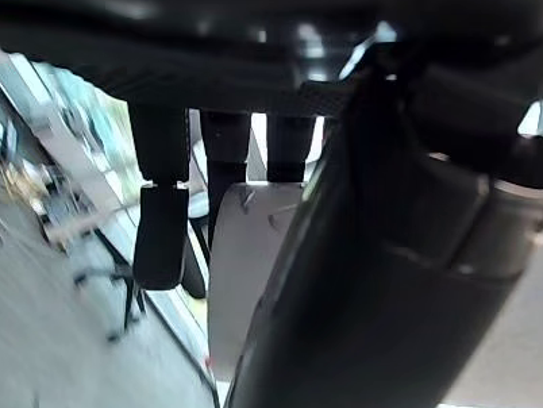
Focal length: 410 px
(1) What's farther from the viewpoint: the spot at (x=328, y=362) or the spot at (x=0, y=392)? Tell me briefly.
Solution: I think the spot at (x=0, y=392).
(2) Looking at this photo, what's the depth of the spot at (x=345, y=393)? Tell me briefly.
Solution: That's 70 millimetres.
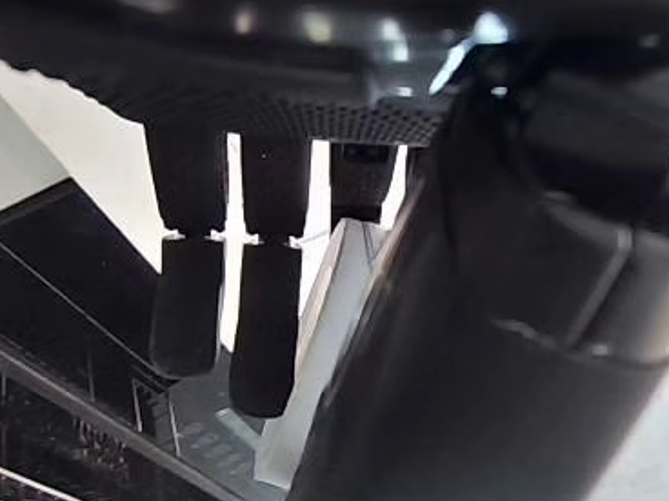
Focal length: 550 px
(3) What's farther from the viewpoint: the spot at (x=168, y=117) or the spot at (x=33, y=353)? Tell me briefly.
Solution: I think the spot at (x=33, y=353).
(4) Looking at this photo, what's the depth of the spot at (x=179, y=318)? Tell me briefly.
Solution: That's 154 millimetres.
